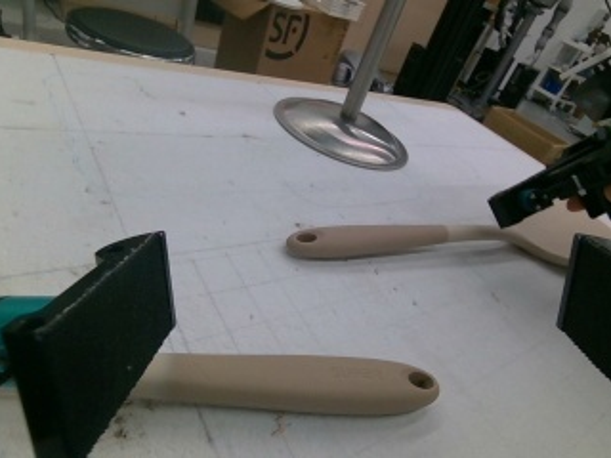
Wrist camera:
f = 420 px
- the point at x=102, y=184 → the point at x=550, y=157 length (millimetres): 2204
- measured depth of the point at x=434, y=119 (millimetres): 603
- the point at x=438, y=436 distance to camera (millimetres): 183
- depth to the point at x=191, y=124 (millimetres): 339
